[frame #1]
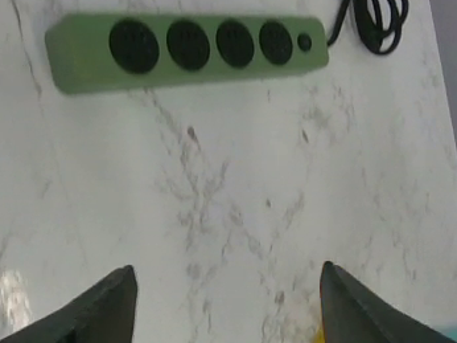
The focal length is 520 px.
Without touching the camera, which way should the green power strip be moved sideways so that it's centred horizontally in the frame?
right
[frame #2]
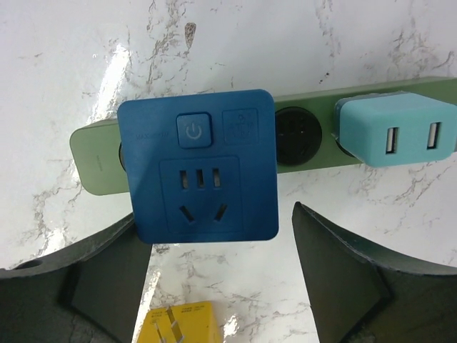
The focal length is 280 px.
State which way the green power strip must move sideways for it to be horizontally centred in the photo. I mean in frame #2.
right
